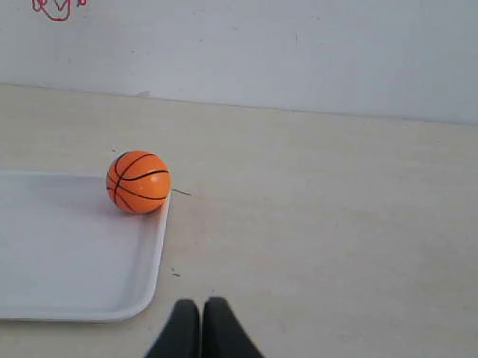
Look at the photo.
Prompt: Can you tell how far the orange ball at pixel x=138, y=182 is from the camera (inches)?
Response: 16 inches.

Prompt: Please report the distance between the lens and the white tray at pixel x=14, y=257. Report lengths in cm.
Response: 40 centimeters.

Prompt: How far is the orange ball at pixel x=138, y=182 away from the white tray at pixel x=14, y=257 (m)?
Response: 0.12 meters.

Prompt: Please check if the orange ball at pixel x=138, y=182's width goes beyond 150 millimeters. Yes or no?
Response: No.

